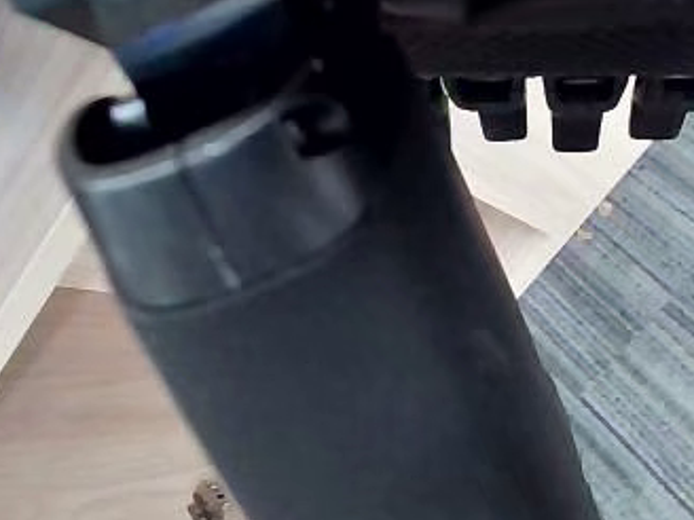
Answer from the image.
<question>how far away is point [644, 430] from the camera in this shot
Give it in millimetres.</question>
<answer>569</answer>
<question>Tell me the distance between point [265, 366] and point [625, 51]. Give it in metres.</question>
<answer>0.045</answer>
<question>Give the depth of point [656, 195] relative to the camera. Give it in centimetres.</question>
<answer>59.1</answer>
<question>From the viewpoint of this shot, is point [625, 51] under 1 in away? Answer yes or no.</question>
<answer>No</answer>
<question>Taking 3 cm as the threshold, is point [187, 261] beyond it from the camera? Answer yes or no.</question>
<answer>Yes</answer>
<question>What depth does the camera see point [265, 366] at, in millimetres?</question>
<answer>57</answer>
